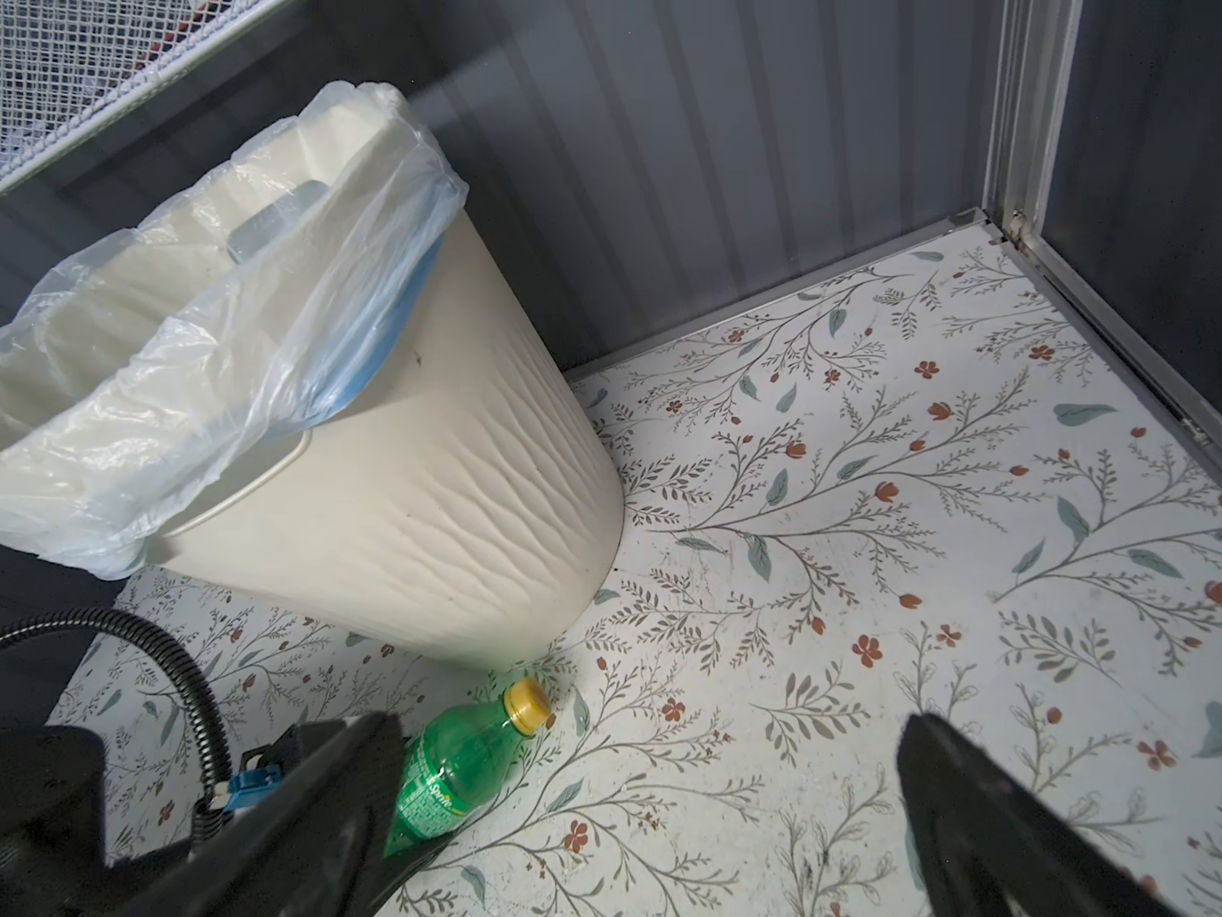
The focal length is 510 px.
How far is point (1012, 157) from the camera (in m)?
0.449
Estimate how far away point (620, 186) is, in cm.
46.4
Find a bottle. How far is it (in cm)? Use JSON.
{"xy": [467, 746], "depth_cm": 31.1}
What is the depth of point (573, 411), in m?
0.376
